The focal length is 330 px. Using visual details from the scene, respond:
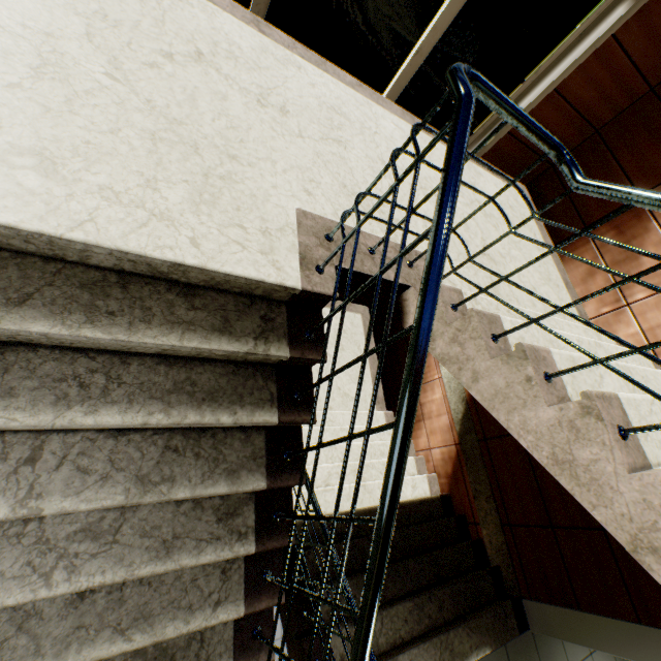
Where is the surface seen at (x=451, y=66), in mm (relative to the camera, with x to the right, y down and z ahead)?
(401, -871, 1091)

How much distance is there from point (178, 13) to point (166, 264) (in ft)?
6.04

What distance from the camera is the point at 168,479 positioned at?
148 centimetres

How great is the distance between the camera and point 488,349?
1650mm

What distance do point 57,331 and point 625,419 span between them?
2185 millimetres

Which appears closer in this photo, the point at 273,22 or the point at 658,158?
the point at 273,22

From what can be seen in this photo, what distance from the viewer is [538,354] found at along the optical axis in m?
1.53

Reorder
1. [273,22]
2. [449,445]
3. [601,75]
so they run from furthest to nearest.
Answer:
[449,445] → [601,75] → [273,22]

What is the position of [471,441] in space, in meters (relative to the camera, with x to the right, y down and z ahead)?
(1.95, 1.53, 4.57)

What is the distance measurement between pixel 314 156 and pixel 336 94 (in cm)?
95

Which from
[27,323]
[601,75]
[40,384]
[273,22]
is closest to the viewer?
[27,323]

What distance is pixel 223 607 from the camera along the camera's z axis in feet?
5.49

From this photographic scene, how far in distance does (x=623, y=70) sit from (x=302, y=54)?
3123mm

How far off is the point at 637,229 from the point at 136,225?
4.42 m

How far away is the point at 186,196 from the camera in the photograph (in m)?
1.51

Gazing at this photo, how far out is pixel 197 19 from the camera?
212 cm

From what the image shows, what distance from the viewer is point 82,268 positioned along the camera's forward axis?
1.32 m

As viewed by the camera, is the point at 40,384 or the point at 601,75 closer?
the point at 40,384

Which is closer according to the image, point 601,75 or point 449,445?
point 601,75

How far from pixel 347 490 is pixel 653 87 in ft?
18.1

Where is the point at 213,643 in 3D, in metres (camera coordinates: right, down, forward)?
(-0.61, 1.64, 1.73)

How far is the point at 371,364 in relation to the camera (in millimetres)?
6445

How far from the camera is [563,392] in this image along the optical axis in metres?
1.50
